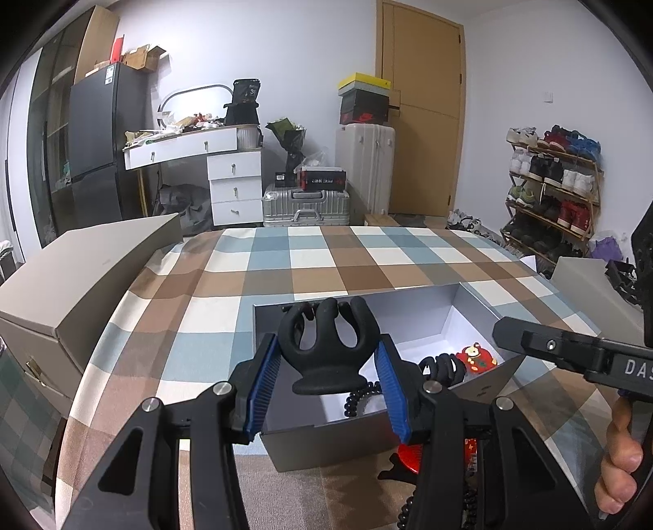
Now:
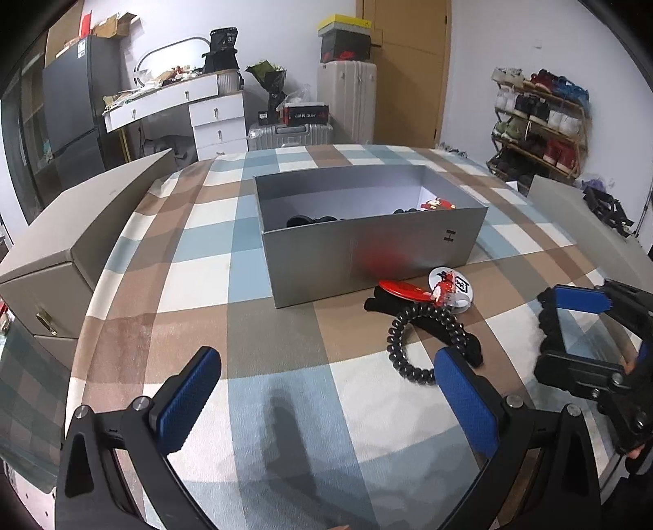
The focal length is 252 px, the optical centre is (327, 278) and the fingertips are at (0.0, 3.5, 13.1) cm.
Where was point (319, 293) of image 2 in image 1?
[327, 460]
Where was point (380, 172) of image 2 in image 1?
[407, 295]
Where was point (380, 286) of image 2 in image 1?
[398, 455]
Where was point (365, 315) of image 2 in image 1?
[378, 485]
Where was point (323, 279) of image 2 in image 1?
[331, 453]
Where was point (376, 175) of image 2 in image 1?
[400, 297]
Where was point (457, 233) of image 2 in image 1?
[492, 386]
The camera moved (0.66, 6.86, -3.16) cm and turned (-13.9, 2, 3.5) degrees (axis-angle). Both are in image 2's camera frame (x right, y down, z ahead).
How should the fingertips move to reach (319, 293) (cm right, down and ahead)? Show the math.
Same point in image 1: (327, 460)
Lens distortion: too large to triangulate
Depth by eye ≈ 18.0 cm
Right of the camera = (x − centre x) × depth / focal length = (319 − 327) × 18.0 / 252 = -0.6 cm
Down from the camera = (y − centre y) × depth / focal length = (293 − 278) × 18.0 / 252 = 1.1 cm
From the fingertips = (right, down, depth) − fingertips = (-0.6, 1.1, 18.0) − (0.0, 3.5, 13.1) = (-0.6, -2.4, 4.9) cm
Would the fingertips close on that exact spot? no
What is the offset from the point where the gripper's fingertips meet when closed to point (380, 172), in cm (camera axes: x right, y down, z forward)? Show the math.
Same point in image 1: (407, 295)
Lens distortion: too large to triangulate
Depth by eye ≈ 23.1 cm
Right of the camera ≈ 5.4 cm
Down from the camera ≈ -10.6 cm
From the fingertips = (right, down, depth) − fingertips = (5.4, -10.6, 23.1) − (0.0, 3.5, 13.1) = (5.4, -14.1, 10.0) cm
Would the fingertips close on that exact spot? no
